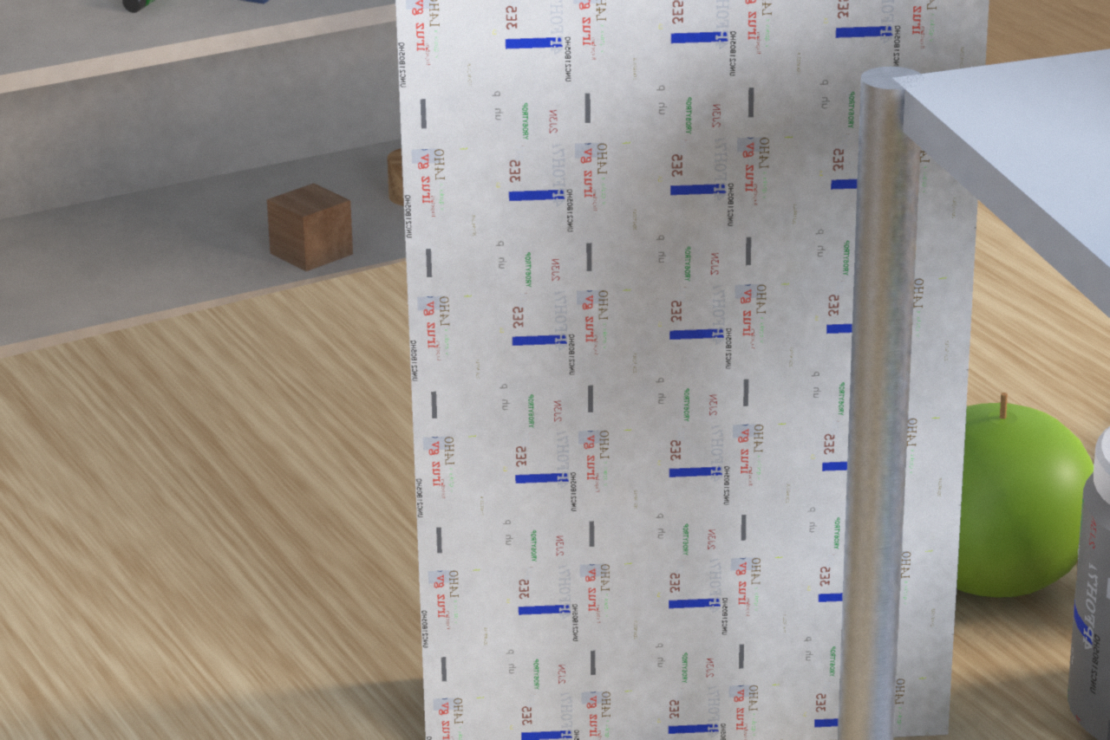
[request] The surface at (521,504) or the surface at (277,185): which one is farther away from the camera?
[reply] The surface at (277,185)
[request] Camera distance of the surface at (706,597)?
[reply] 103.8 centimetres
[request] For this image, is the surface at (789,614) less than 150 centimetres away from the camera?
[reply] Yep
[request] Can you tell how far the surface at (427,108) is from the camera?
[reply] 94.8 centimetres
